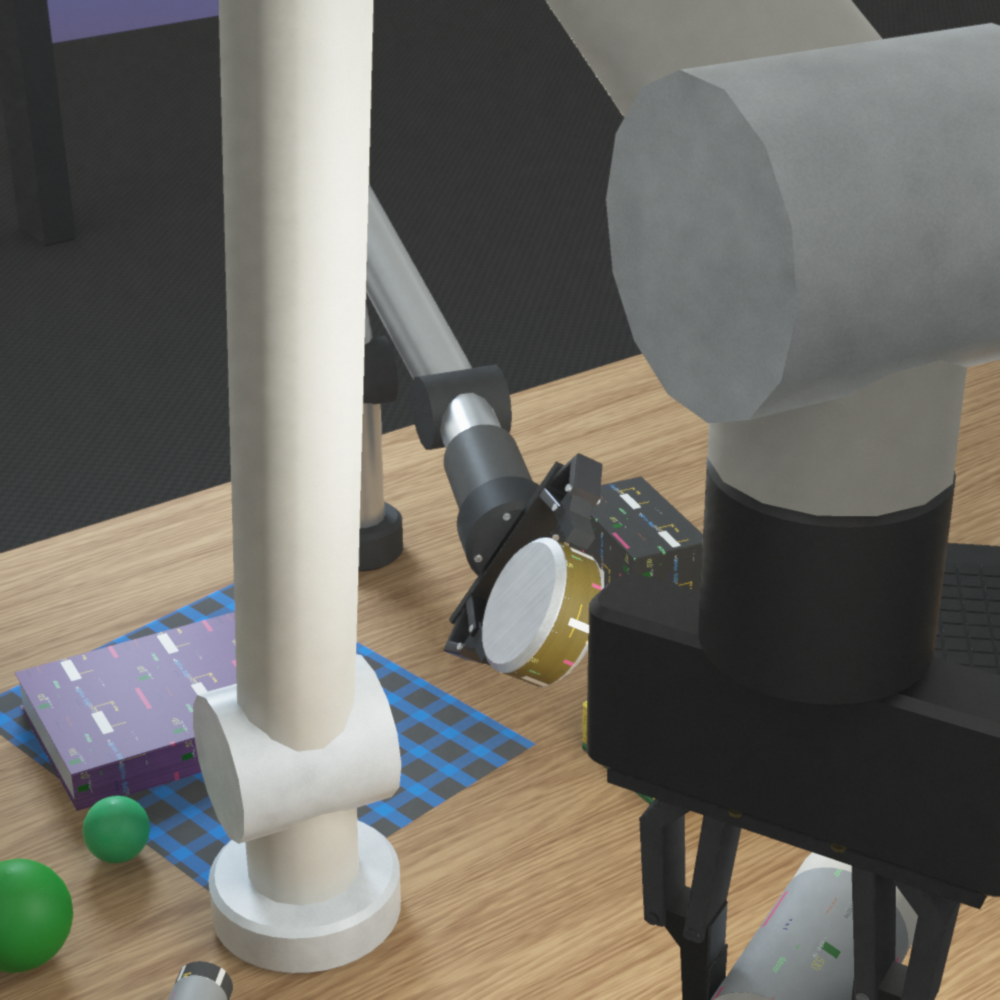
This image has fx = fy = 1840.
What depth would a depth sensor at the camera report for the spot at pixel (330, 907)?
1.109 metres

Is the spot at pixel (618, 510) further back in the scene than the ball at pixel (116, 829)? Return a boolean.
true

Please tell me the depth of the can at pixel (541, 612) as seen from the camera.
1.067 metres

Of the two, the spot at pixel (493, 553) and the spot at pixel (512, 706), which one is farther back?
the spot at pixel (512, 706)

